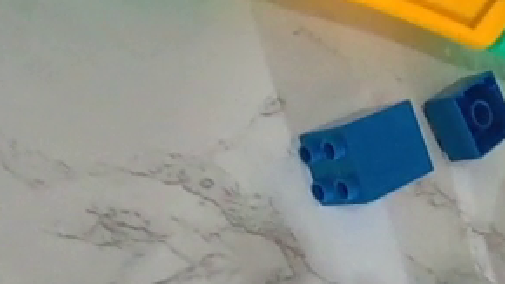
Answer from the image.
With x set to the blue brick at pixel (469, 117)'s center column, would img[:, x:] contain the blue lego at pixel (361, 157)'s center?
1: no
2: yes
1
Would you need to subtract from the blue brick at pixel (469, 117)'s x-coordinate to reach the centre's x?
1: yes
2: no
1
